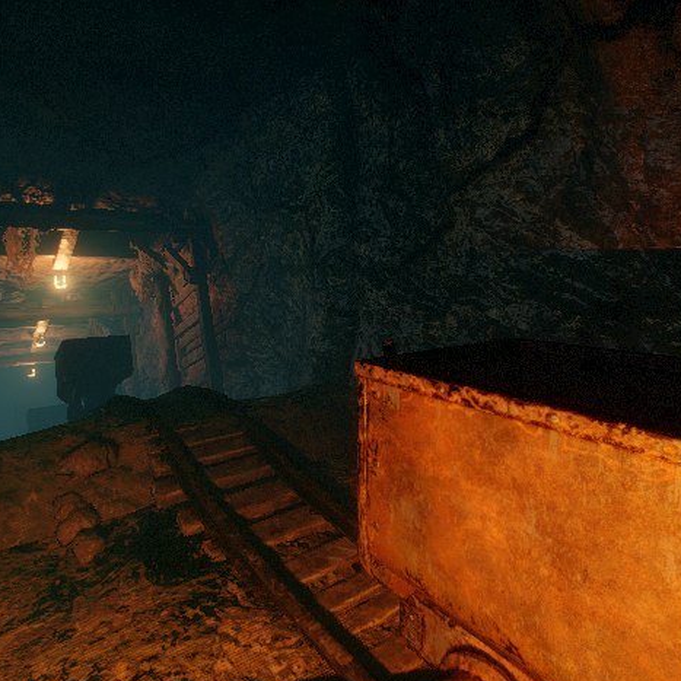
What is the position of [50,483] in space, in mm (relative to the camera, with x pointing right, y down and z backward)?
(-2064, 1000, -3445)

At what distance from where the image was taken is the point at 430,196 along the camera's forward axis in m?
5.03

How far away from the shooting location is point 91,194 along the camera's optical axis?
341 inches

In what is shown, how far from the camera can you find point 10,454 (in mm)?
3590

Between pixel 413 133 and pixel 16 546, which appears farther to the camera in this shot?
pixel 413 133

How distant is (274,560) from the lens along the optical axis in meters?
2.95

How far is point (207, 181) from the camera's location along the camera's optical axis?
337 inches

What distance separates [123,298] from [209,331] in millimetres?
6792

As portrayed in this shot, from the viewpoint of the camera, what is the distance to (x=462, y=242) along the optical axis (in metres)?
4.84

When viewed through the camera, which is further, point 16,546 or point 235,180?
point 235,180

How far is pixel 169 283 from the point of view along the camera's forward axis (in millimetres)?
11514

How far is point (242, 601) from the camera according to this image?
101 inches

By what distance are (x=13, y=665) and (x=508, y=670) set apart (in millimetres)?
2085

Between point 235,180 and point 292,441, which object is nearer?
point 292,441

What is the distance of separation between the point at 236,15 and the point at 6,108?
3.76 metres

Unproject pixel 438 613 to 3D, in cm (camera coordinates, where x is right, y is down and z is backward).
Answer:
(36, 100, -182)

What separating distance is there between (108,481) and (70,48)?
4.98m

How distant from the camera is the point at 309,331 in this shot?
6.58 meters

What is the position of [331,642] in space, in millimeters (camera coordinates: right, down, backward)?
(-37, 1344, -2223)

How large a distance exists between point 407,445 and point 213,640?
1.50 metres

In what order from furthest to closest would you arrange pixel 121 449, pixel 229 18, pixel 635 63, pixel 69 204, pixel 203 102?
pixel 69 204 → pixel 203 102 → pixel 229 18 → pixel 121 449 → pixel 635 63

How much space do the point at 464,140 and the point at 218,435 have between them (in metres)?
3.69

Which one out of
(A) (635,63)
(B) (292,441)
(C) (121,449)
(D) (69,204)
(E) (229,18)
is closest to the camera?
(A) (635,63)
